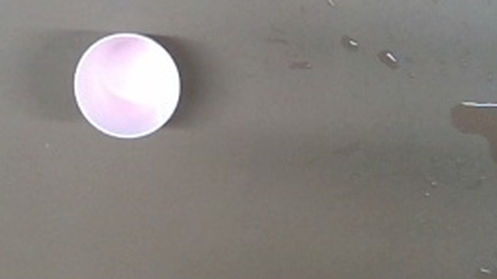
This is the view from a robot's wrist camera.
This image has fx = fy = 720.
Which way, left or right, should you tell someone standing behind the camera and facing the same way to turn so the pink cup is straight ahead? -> left
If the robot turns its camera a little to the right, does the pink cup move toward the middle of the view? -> no
